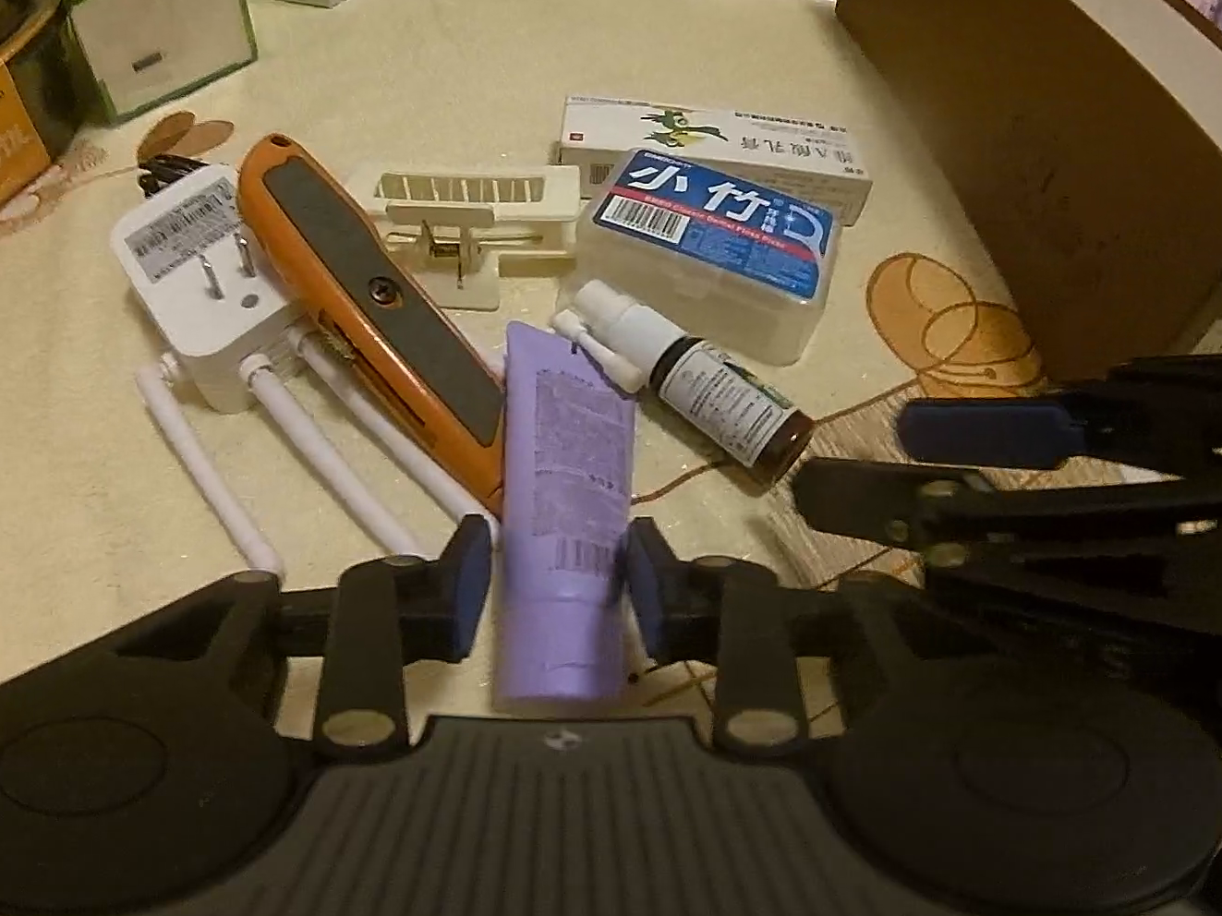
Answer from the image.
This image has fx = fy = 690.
Question: If the white plug adapter got shoved toward the purple tube, would it move to the right from the camera's view?
[A] yes
[B] no
Answer: [A]

Question: In a horizontally mirrored copy of this shot, the white plug adapter sits on which side of the purple tube, right or left?
[A] left
[B] right
Answer: [B]

